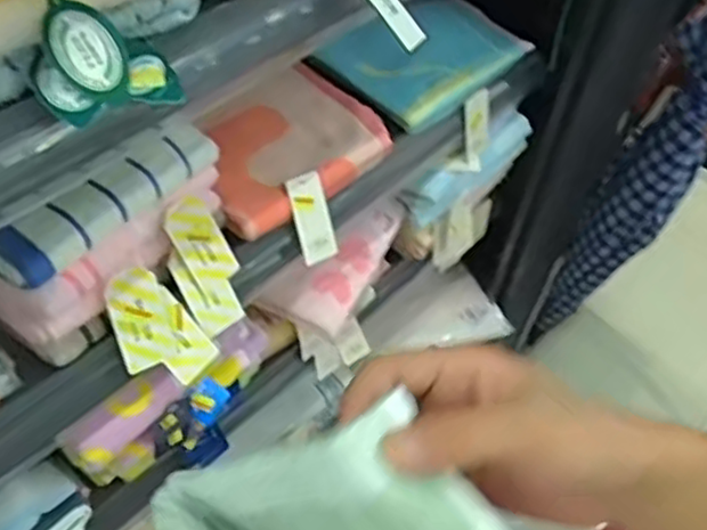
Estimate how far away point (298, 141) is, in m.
0.701
